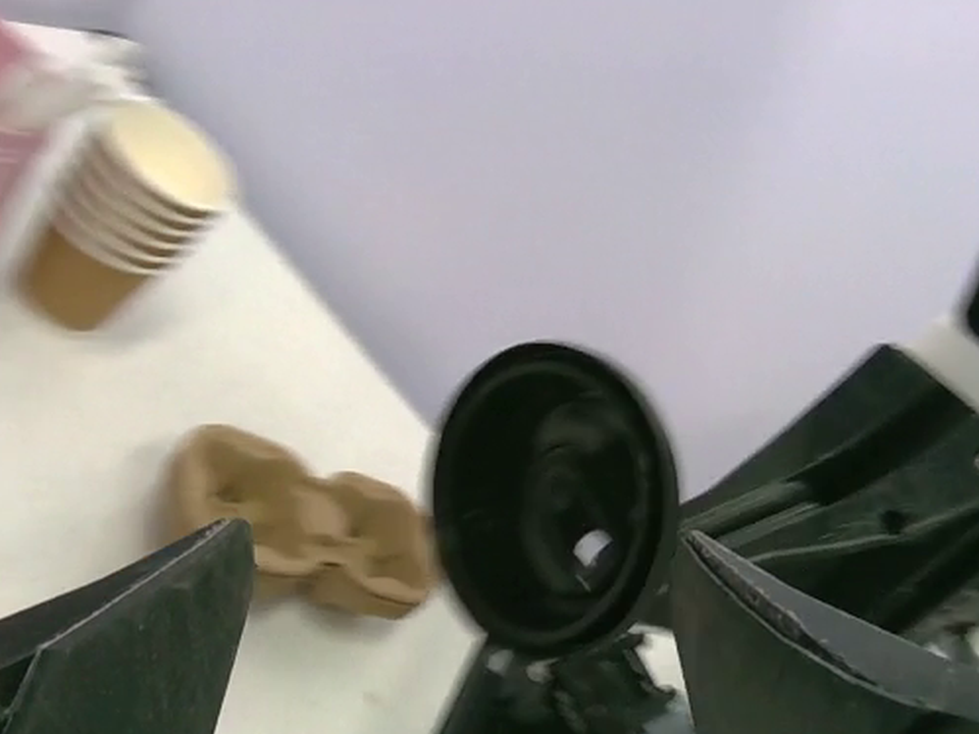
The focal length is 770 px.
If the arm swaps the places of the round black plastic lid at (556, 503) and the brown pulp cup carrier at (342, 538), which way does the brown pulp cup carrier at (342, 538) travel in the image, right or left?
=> right
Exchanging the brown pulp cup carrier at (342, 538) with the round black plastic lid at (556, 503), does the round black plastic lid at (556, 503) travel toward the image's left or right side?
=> left
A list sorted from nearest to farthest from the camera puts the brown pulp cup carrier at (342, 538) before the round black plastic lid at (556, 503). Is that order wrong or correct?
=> wrong
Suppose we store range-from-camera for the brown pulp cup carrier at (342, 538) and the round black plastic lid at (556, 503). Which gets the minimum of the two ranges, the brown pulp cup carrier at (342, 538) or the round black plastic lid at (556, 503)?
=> the round black plastic lid
